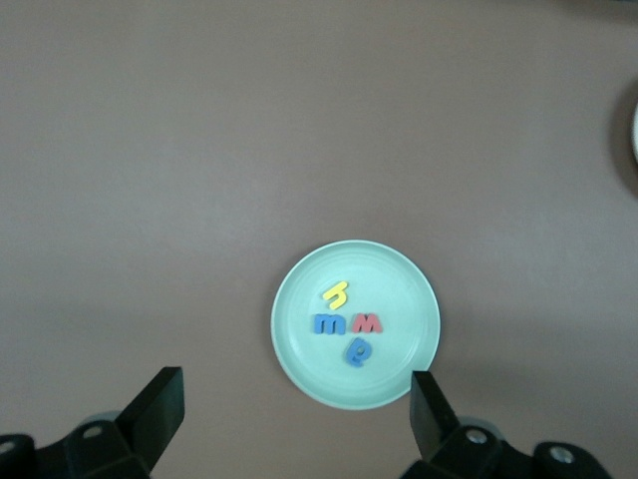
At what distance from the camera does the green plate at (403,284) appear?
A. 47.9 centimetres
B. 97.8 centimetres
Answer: A
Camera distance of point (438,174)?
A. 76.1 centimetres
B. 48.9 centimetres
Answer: B
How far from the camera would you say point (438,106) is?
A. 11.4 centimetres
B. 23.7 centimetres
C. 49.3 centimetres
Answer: C
